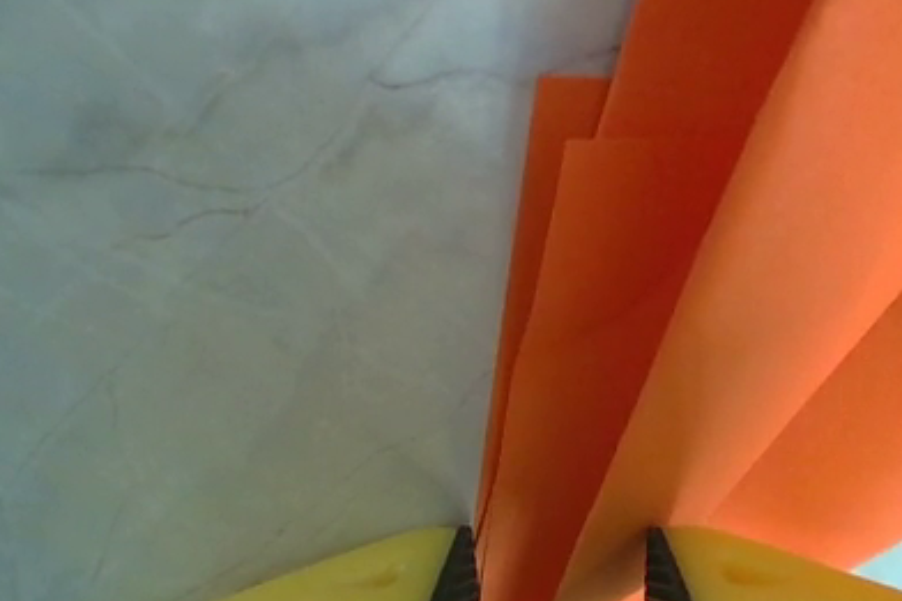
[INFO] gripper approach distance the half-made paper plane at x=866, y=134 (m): 0.01
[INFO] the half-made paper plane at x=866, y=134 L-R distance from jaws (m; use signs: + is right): 0.03
